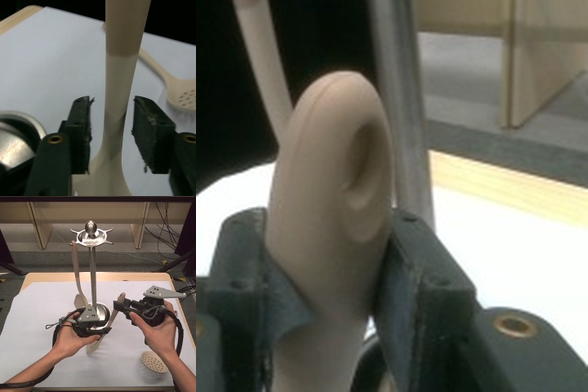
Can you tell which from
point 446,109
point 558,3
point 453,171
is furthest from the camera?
point 446,109

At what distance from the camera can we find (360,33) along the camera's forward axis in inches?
57.42

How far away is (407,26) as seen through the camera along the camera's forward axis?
0.21m

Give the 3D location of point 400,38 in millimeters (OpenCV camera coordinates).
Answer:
(2, -64, 211)

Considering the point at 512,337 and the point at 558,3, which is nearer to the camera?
the point at 512,337

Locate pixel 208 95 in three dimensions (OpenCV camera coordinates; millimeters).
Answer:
(-428, -239, 1127)

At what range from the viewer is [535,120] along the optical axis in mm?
1984

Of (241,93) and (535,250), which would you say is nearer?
(535,250)

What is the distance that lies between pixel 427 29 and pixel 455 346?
1890 mm

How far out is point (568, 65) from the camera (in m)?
2.10

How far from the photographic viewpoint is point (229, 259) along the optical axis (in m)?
0.08

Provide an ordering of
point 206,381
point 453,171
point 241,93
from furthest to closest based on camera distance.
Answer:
point 241,93 → point 453,171 → point 206,381

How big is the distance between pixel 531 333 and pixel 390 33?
0.16m

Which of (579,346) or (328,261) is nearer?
(328,261)

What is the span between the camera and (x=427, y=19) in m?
1.84

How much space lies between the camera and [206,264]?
0.48 meters

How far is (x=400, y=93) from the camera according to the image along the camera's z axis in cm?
22.3

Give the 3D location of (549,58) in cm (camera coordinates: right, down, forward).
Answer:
(53.3, -48.1, 195.3)

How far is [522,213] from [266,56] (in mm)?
353

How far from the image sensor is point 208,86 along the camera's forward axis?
1.12m

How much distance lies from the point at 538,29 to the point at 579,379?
5.890ft

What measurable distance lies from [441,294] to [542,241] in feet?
1.37

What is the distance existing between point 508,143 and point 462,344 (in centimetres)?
185.2
